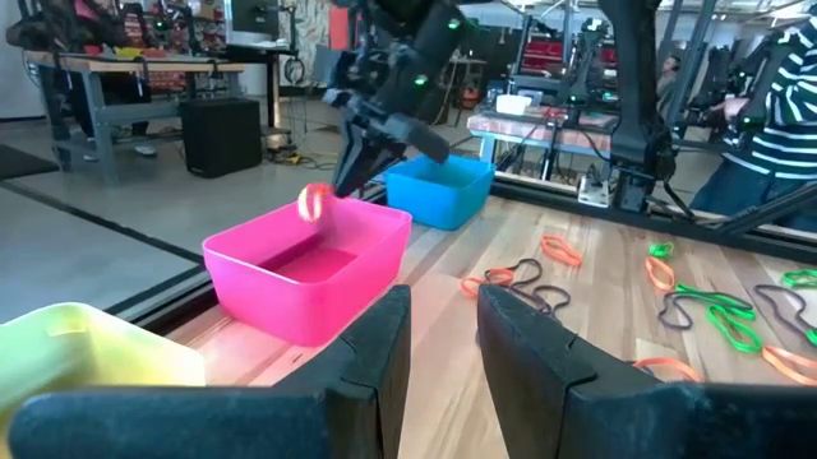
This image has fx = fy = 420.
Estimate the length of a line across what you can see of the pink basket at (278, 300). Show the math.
True span ~ 19.3 cm
Opposite edges: (224, 308), (410, 230)
Apparent span = sqrt((410 - 224)**2 + (308 - 230)**2) = 202 px
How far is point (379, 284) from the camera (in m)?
0.418
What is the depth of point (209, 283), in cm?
37.7
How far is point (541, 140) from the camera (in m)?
1.684
